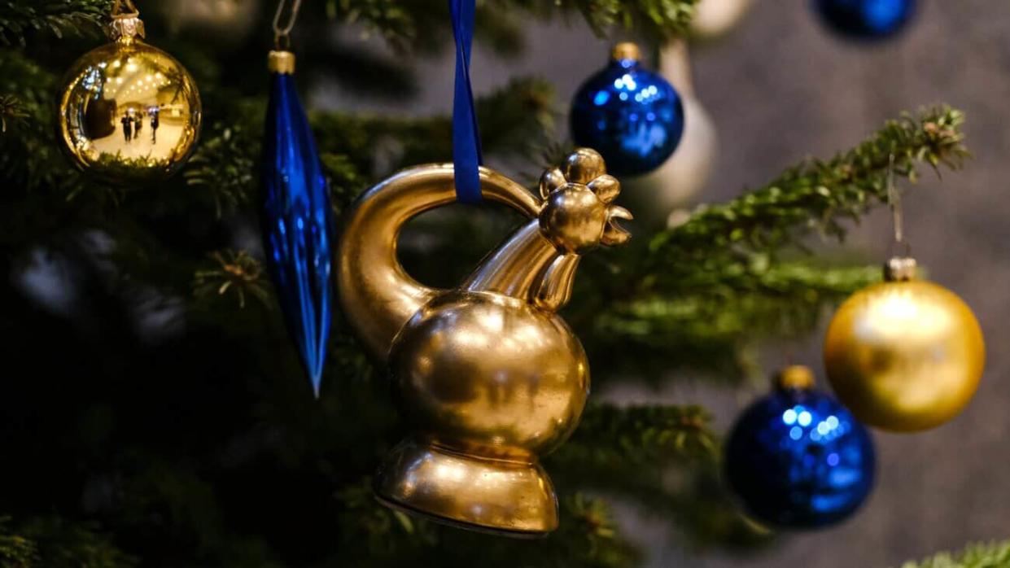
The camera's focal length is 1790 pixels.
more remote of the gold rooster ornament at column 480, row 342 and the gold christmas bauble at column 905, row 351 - The gold christmas bauble
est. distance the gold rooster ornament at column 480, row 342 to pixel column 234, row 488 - 26.6 centimeters
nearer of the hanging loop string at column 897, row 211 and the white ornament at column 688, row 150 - The hanging loop string
